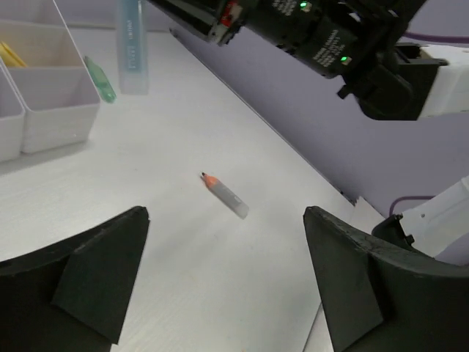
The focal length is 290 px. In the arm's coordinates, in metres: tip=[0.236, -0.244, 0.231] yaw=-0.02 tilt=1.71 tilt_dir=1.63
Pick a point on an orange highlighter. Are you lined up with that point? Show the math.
Orange highlighter: at (222, 192)
Going straight down, the gripper lands at: (118, 344)
Offset right in the image ≈ 0.100 m
Offset up in the image ≈ 0.250 m
Image right, in the arm's axes = (cos(yaw), sin(yaw)) = (cos(-0.02), sin(-0.02)) = (1.000, -0.020)
Image up, in the arm's axes = (-sin(yaw), cos(yaw)) = (0.020, 1.000)
Move = offset right × image right + offset up × image up = 0.100 × (1.000, -0.020) + 0.250 × (0.020, 1.000) = (0.105, 0.248) m
Target = tip + move = (0.236, -0.244) + (0.105, 0.248) = (0.341, 0.004) m
Length of the move = √(0.105² + 0.248²) = 0.269 m
Lined up (within 0.02 m)? 0.269 ≥ 0.02, so no
